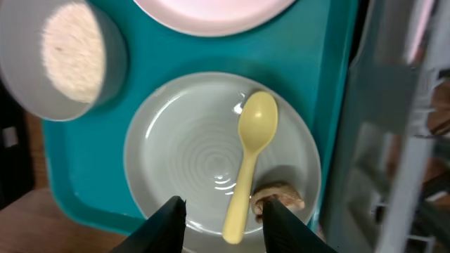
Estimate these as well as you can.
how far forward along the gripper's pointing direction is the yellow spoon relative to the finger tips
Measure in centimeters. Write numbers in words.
Eleven centimetres

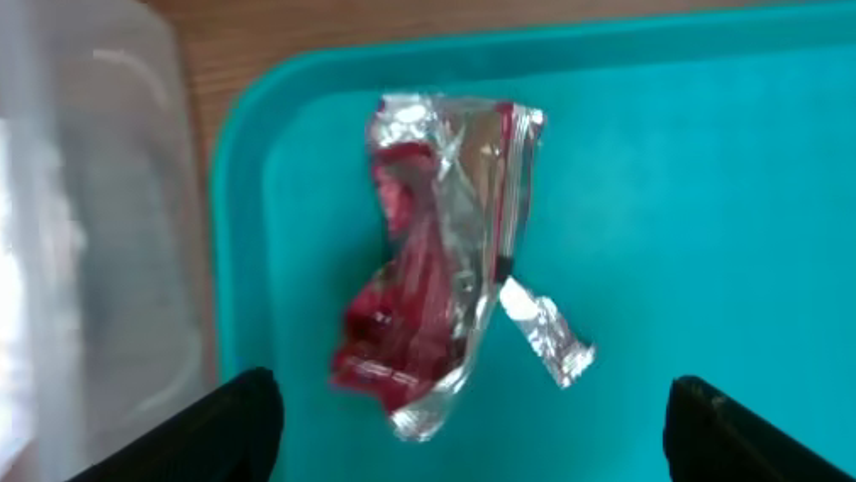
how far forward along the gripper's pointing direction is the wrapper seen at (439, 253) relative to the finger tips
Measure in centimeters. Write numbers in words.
Nine centimetres

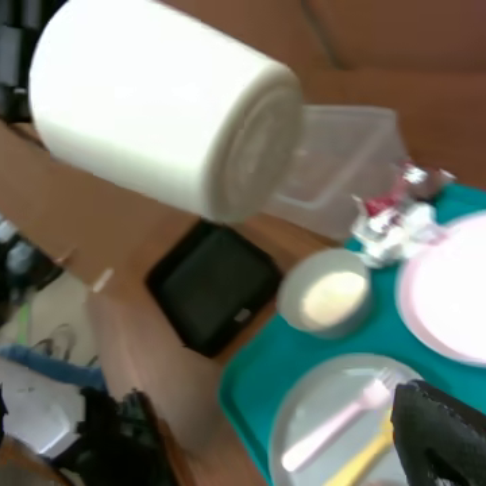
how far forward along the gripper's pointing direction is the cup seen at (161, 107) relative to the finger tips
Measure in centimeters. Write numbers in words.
Six centimetres

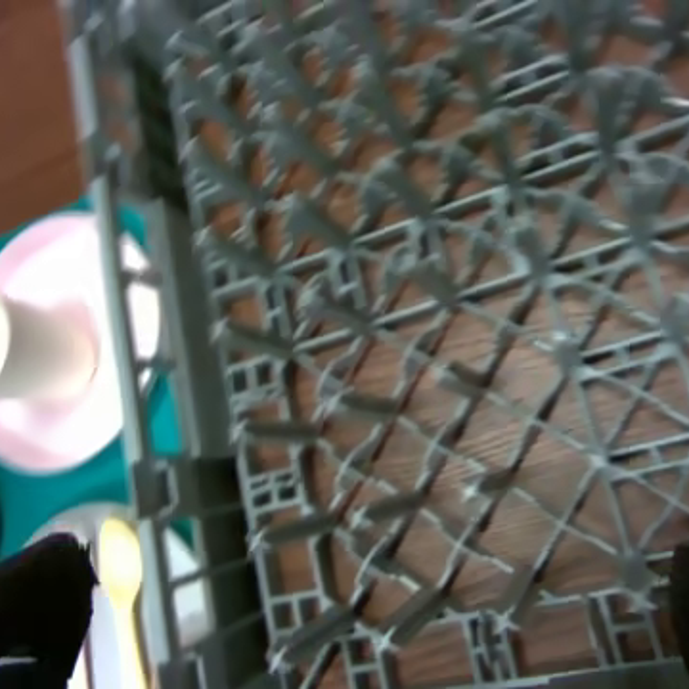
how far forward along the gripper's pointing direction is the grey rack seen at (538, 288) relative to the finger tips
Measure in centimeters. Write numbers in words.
Twenty-five centimetres

